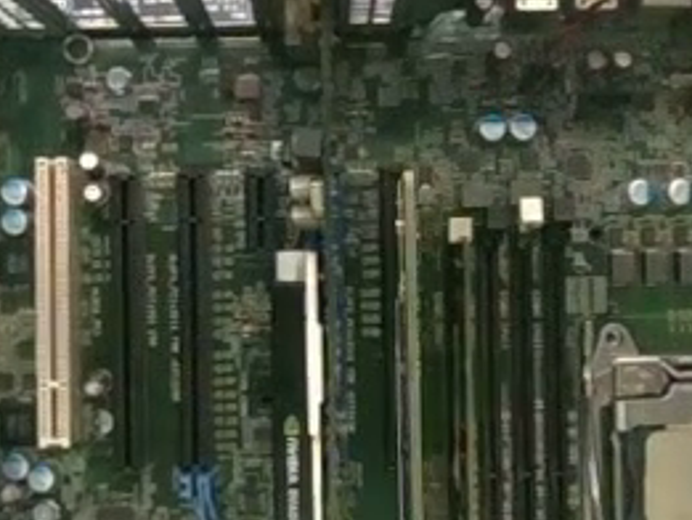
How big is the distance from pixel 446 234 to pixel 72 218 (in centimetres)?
11.3

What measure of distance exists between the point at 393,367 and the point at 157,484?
8.0 cm

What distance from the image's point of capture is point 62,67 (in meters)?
0.323

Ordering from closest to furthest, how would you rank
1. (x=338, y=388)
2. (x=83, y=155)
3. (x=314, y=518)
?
(x=314, y=518)
(x=338, y=388)
(x=83, y=155)

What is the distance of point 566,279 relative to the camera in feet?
1.066

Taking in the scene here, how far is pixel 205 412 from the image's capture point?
0.320 m

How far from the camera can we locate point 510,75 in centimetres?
32.5

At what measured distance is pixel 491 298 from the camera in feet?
1.061

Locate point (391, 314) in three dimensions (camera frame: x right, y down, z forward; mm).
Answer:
(14, 16, 324)

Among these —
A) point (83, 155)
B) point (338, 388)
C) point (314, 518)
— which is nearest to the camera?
point (314, 518)

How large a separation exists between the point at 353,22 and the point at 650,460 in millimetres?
159

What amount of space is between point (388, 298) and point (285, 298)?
73 millimetres

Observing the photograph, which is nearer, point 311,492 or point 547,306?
point 311,492

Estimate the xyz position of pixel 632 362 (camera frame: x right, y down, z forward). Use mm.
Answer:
(88, 31, 323)

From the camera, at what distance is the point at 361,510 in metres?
0.325

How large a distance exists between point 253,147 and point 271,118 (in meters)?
0.011

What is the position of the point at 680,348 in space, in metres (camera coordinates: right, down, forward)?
(0.103, 0.027, 0.325)

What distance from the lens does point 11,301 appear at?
32.2 cm

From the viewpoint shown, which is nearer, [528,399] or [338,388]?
[338,388]

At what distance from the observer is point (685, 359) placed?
322mm

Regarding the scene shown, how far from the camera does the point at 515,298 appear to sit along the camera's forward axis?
12.75 inches

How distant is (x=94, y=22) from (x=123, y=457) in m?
0.129

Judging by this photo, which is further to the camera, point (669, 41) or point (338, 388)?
point (669, 41)
